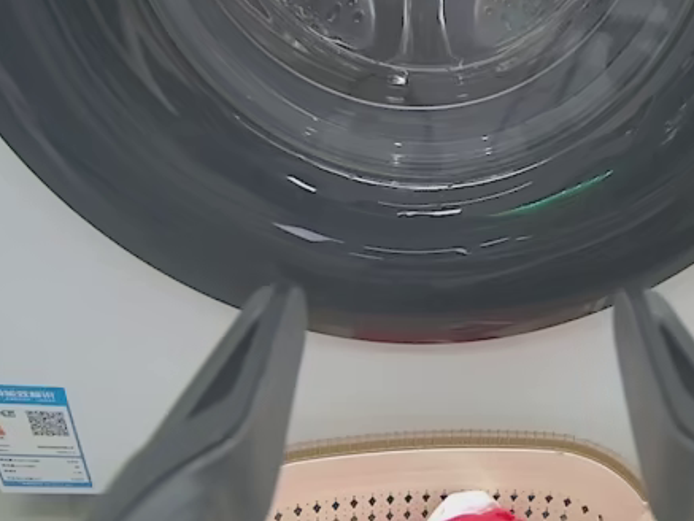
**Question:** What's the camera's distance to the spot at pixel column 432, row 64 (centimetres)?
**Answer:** The depth is 43.0 centimetres.

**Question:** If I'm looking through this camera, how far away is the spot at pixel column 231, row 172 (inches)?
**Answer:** It's 16.8 inches away.

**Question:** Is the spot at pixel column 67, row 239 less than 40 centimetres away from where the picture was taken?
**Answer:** No

